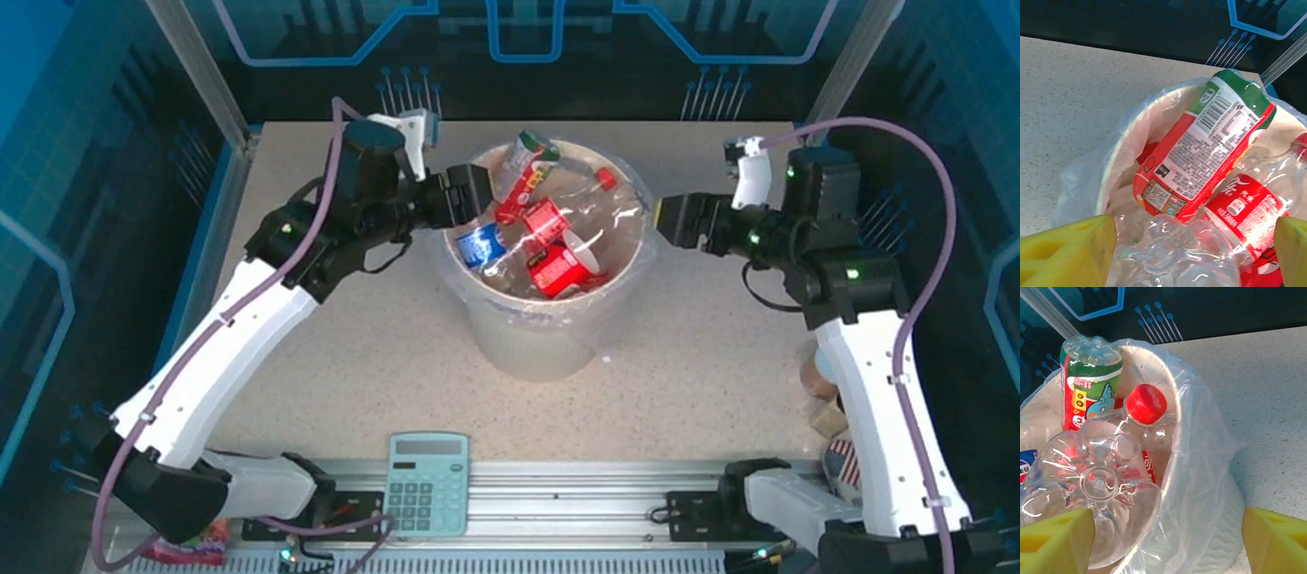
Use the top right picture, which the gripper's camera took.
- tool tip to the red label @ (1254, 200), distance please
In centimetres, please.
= 10.4
